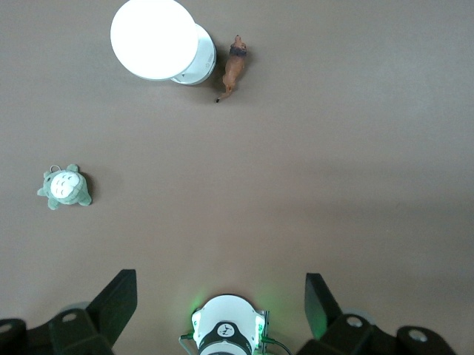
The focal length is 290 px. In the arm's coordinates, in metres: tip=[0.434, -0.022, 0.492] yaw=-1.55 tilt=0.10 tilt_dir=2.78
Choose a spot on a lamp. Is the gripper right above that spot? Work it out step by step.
Lamp: at (158, 42)
Where the gripper would land: (242, 169)
Gap right in the picture ~ -0.103 m
Gap up in the picture ~ 0.209 m
Picture right, in the arm's axes = (cos(yaw), sin(yaw)) = (cos(-1.55), sin(-1.55)) = (0.021, -1.000)
Picture up, in the arm's axes = (-sin(yaw), cos(yaw)) = (1.000, 0.021)
Move = gap right * picture right + gap up * picture up = -0.103 * (0.021, -1.000) + 0.209 * (1.000, 0.021) = (0.207, 0.107) m
Goal = tip + move = (0.434, -0.022) + (0.207, 0.107) = (0.641, 0.085) m
Length of the move = sqrt(0.207**2 + 0.107**2) = 0.233 m
Lined up (within 0.02 m)? 0.233 >= 0.02, so no
